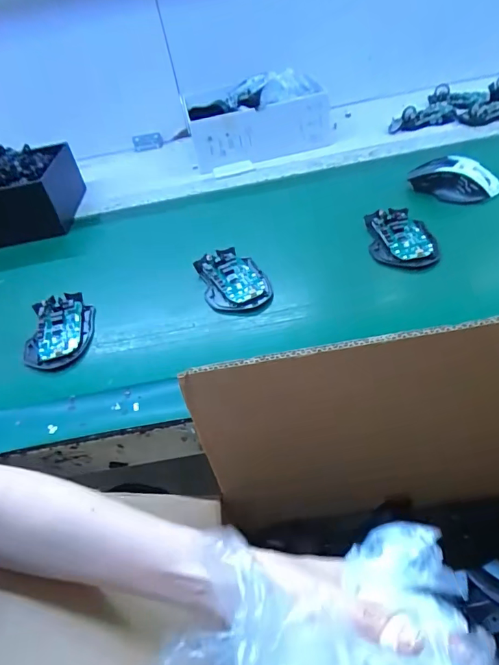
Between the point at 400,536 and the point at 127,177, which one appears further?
the point at 127,177

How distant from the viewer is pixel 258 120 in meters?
0.763

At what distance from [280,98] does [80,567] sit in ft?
2.513

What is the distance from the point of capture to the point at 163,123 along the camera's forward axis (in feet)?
3.163

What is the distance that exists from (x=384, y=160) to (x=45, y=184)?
53.3cm

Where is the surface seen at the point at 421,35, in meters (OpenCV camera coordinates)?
(0.375, -0.646, 0.944)

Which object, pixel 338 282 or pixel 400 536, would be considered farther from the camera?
pixel 338 282

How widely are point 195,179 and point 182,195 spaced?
7.1 cm

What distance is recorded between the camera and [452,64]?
3.515ft

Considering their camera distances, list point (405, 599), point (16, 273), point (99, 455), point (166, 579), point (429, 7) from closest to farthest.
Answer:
point (405, 599), point (166, 579), point (99, 455), point (16, 273), point (429, 7)

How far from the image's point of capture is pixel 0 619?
11.96 inches

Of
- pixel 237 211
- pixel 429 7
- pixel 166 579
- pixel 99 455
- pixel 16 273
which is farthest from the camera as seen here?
pixel 429 7

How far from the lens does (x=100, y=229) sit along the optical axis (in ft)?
2.329

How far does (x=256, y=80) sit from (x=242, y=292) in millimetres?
586

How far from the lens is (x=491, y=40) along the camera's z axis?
3.414 ft

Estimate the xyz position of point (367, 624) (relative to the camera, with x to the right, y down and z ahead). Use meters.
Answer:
(0.061, 0.152, 0.226)

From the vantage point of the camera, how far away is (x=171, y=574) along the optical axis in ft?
0.930

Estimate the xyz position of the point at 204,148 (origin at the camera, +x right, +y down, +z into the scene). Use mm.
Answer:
(-82, -335, 790)

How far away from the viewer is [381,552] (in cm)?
25.7

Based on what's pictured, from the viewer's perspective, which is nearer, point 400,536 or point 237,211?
point 400,536

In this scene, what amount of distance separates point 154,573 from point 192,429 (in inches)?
4.76

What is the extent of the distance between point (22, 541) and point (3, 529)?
1.5 cm

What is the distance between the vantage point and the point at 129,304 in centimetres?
63.3
